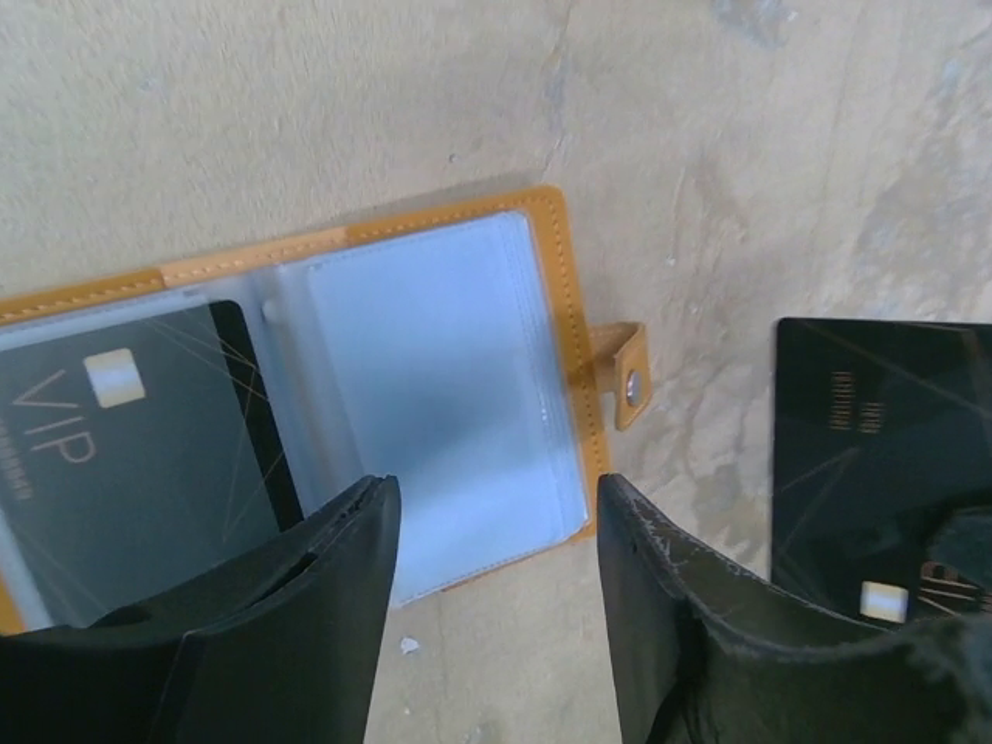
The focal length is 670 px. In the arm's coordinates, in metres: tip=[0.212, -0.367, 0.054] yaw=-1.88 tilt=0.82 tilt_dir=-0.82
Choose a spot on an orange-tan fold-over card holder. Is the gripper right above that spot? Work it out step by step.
Orange-tan fold-over card holder: pixel (121, 419)
Where the gripper would land: (448, 460)
Error right in the image ≈ -0.072 m
Error up in the image ≈ 0.017 m
Image right, in the arm's axes = (cos(yaw), sin(yaw)) = (cos(-1.88), sin(-1.88)) = (-0.304, -0.953)
Image up, in the arm's axes = (-sin(yaw), cos(yaw)) = (0.953, -0.304)
Move = error right × image right + error up × image up = -0.072 × (-0.304, -0.953) + 0.017 × (0.953, -0.304) = (0.038, 0.063) m
Target = tip + move = (0.212, -0.367) + (0.038, 0.063) = (0.250, -0.304) m
Length of the move = √(0.038² + 0.063²) = 0.074 m
Lined up (within 0.02 m)? 0.074 ≥ 0.02, so no
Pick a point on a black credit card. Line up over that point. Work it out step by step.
Black credit card: pixel (910, 399)
Where the gripper would land: (448, 460)
Error right in the image ≈ 0.076 m
Error up in the image ≈ 0.022 m
Image right, in the arm's axes = (cos(yaw), sin(yaw)) = (cos(-1.88), sin(-1.88)) = (-0.304, -0.953)
Image up, in the arm's axes = (-sin(yaw), cos(yaw)) = (0.953, -0.304)
Move = error right × image right + error up × image up = 0.076 × (-0.304, -0.953) + 0.022 × (0.953, -0.304) = (-0.002, -0.079) m
Target = tip + move = (0.212, -0.367) + (-0.002, -0.079) = (0.210, -0.446) m
Length of the move = √((-0.002)² + (-0.079)²) = 0.079 m
Already lined up (within 0.02 m)? 0.079 ≥ 0.02, so no
